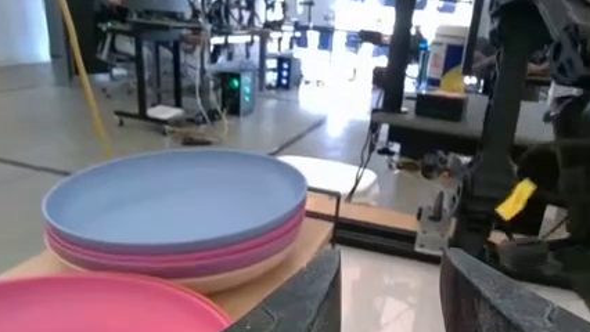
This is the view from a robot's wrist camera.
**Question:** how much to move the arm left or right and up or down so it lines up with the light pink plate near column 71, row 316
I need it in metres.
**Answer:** The in-plane displacement between the gripper axis and the light pink plate near column 71, row 316 amounts to 0.183 metres to the left and 0.104 metres down.

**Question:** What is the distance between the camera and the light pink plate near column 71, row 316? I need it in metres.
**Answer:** In this image, the depth of the light pink plate near column 71, row 316 is roughly 0.271 metres.

